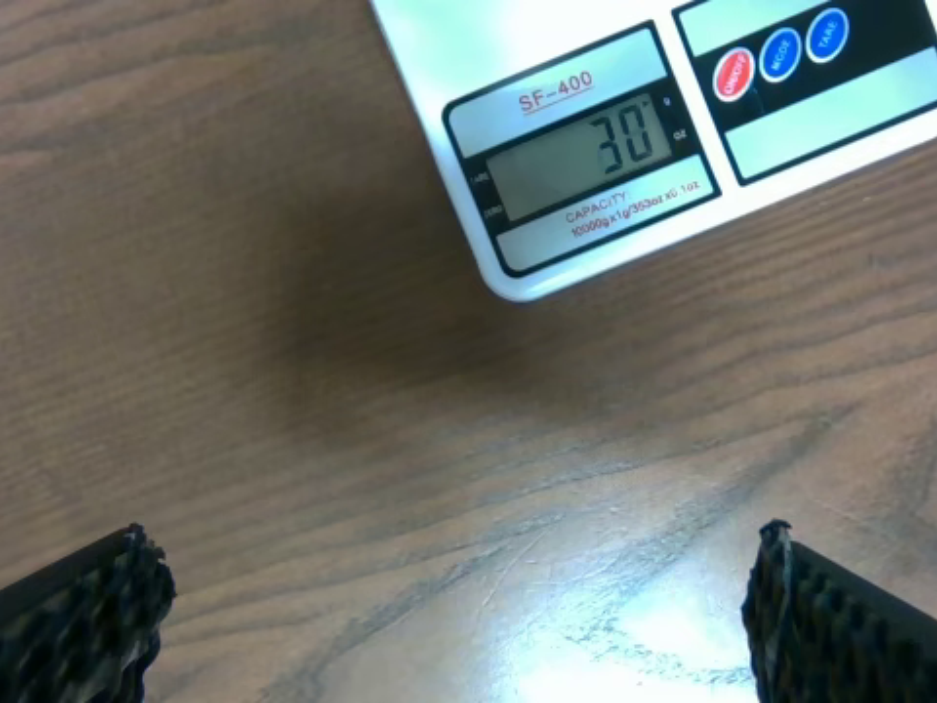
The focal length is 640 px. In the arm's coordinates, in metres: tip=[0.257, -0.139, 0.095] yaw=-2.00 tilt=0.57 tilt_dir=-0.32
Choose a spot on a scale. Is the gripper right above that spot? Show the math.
Scale: at (633, 118)
Going straight down, the gripper lands at: (481, 495)
Offset right in the picture ≈ 0.045 m
Offset up in the picture ≈ 0.112 m
Picture right, in the arm's axes = (cos(yaw), sin(yaw)) = (cos(-2.00), sin(-2.00)) = (-0.416, -0.909)
Picture up, in the arm's axes = (-sin(yaw), cos(yaw)) = (0.909, -0.416)
Move = offset right · picture right + offset up · picture up = 0.045 · (-0.416, -0.909) + 0.112 · (0.909, -0.416) = (0.083, -0.087) m
Goal = tip + move = (0.257, -0.139) + (0.083, -0.087) = (0.340, -0.226) m
Distance to move = √(0.083² + (-0.087)²) = 0.120 m
Lined up (within 0.02 m)? 0.120 ≥ 0.02, so no
